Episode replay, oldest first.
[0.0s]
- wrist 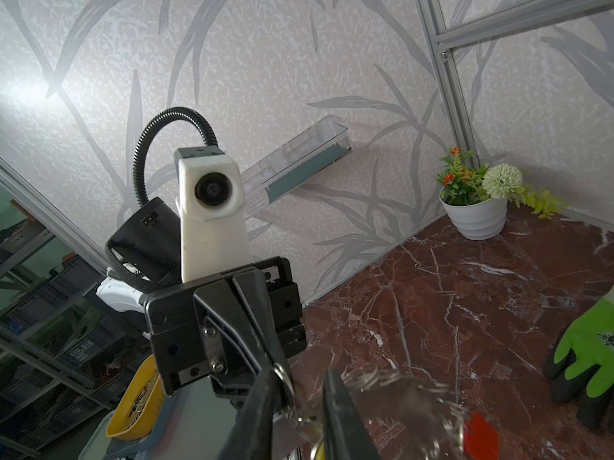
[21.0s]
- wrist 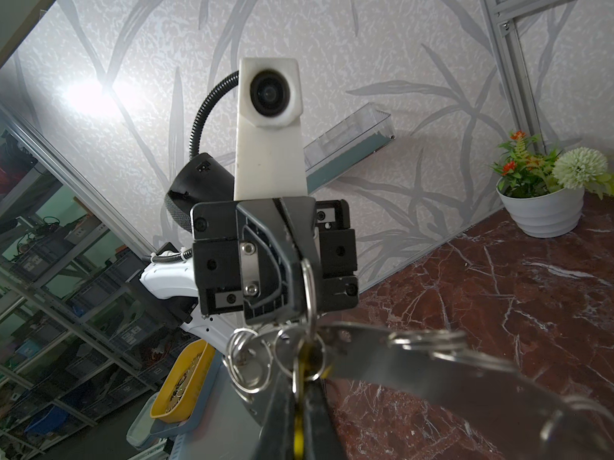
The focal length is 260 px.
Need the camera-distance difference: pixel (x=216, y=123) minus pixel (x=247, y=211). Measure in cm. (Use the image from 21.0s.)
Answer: 50.7 centimetres farther.
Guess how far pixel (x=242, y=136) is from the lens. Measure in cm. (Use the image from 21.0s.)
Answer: I'd say 14.9 centimetres.
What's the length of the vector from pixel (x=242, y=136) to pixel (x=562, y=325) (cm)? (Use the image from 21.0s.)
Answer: Roughly 57.4 centimetres.
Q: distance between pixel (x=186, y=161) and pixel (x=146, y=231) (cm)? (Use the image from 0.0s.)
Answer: Roughly 10.3 centimetres.
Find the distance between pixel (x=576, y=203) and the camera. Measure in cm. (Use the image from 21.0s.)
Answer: Approximately 51.3 centimetres.
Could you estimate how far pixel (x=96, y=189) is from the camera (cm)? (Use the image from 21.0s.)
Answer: 67.8 centimetres or so.
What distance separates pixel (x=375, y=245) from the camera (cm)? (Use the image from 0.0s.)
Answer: 87.3 centimetres or so.
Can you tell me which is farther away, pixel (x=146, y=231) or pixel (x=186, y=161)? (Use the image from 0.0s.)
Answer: My answer is pixel (x=146, y=231).
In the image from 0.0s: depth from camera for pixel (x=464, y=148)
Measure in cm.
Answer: Its depth is about 76.6 centimetres.
